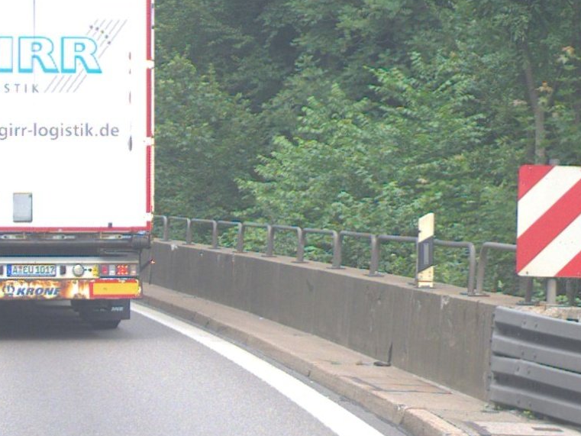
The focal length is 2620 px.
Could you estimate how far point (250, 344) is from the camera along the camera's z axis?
27.4 m

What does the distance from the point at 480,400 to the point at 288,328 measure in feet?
32.0

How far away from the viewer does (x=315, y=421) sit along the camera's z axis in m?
18.3

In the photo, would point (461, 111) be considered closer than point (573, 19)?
No

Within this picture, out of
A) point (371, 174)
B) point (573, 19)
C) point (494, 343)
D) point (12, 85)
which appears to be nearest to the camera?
point (494, 343)

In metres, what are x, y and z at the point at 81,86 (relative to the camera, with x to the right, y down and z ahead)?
(-2.15, -1.34, 26.85)

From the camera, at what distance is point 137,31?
26.9 metres

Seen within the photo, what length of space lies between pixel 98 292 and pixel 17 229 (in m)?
1.09

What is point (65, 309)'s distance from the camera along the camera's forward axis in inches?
1130

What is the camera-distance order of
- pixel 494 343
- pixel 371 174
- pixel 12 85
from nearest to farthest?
pixel 494 343, pixel 12 85, pixel 371 174

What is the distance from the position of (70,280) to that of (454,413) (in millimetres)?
10241

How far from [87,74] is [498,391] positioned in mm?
9281

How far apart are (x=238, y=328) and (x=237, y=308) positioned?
12.1 feet

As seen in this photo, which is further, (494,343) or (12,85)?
(12,85)

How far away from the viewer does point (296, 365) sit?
24096 millimetres

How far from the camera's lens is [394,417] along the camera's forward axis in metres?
18.7

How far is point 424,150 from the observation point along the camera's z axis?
53.5 m

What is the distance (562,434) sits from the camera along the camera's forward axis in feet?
53.3

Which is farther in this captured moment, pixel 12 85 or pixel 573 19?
pixel 573 19

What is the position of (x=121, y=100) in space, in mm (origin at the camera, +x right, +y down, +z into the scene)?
(-1746, -1200, 26914)

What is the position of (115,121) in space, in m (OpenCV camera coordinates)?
(-1.80, -0.99, 26.93)

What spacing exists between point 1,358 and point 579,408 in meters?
9.88

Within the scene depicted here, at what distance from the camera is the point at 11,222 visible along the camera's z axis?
87.8ft
